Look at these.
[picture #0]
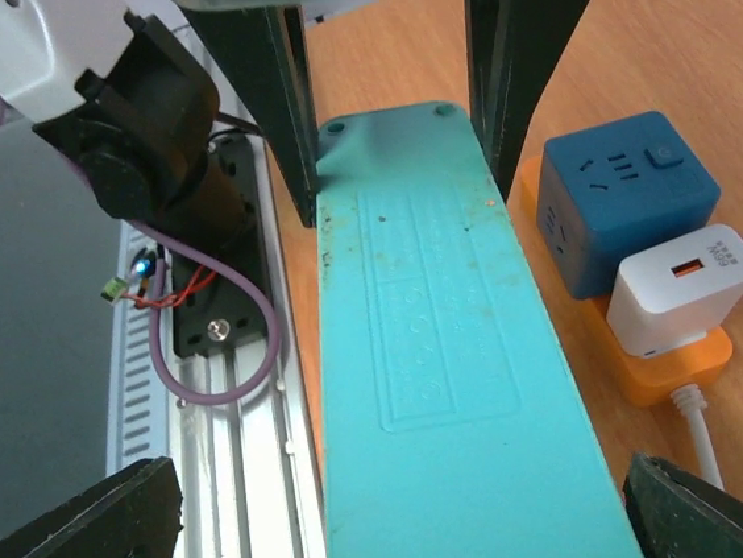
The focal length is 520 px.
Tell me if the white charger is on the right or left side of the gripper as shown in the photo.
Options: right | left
right
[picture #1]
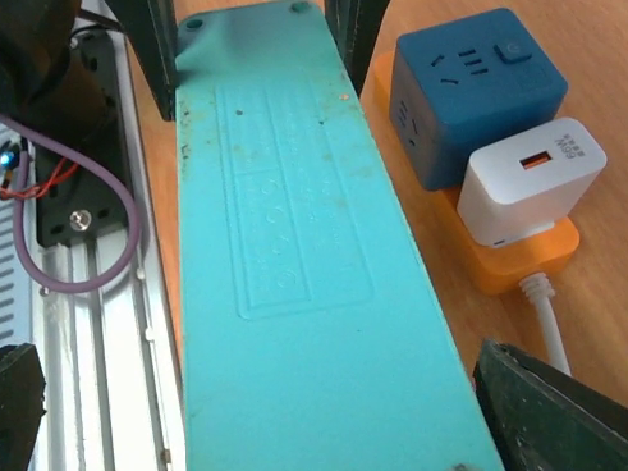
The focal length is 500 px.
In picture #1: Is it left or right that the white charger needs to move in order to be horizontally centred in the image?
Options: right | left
left
